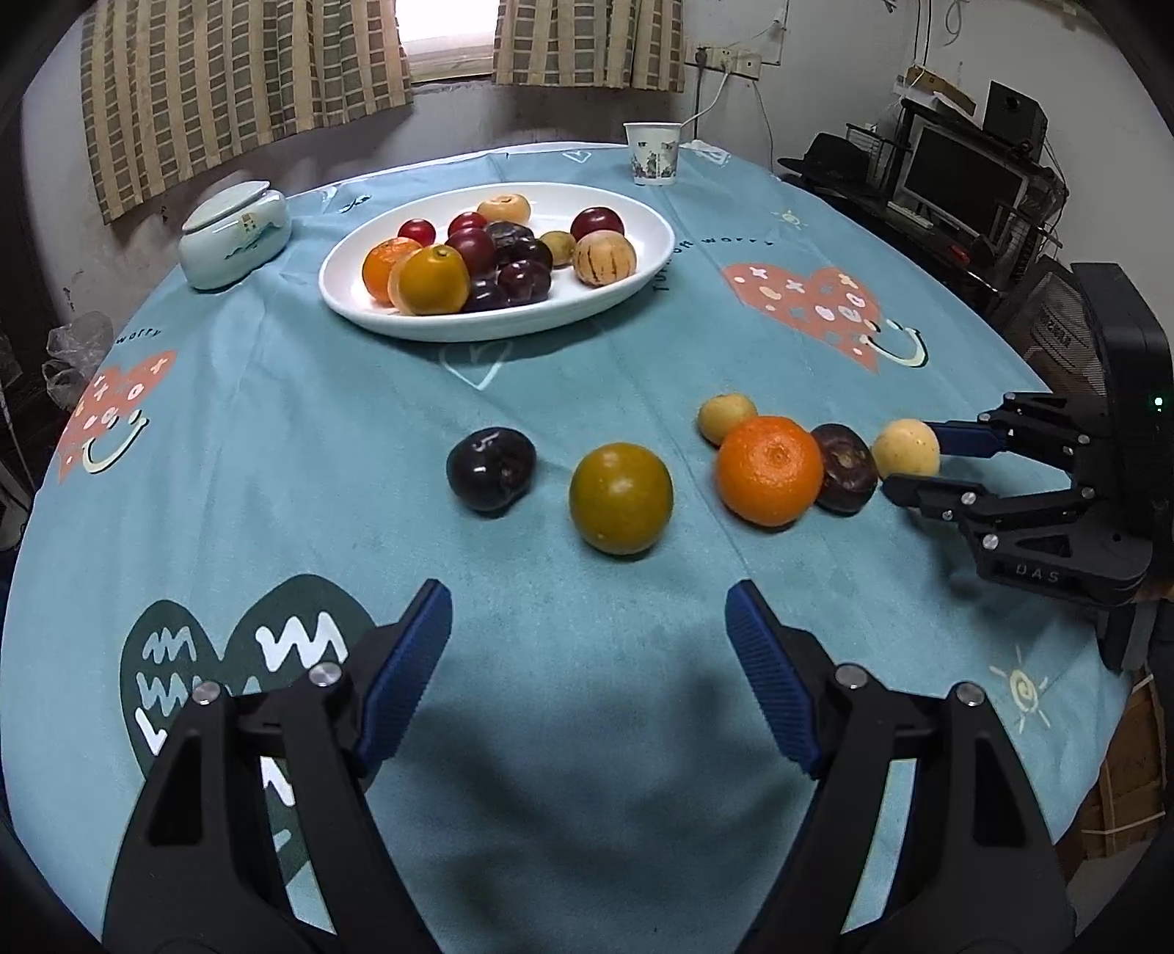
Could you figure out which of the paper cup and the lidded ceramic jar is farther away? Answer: I think the paper cup.
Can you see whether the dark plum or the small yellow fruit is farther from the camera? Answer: The small yellow fruit is further away.
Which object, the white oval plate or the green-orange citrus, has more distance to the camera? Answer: Looks like the white oval plate.
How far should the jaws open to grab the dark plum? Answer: It's about 35mm across.
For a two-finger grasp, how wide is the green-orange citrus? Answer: 37mm or so.
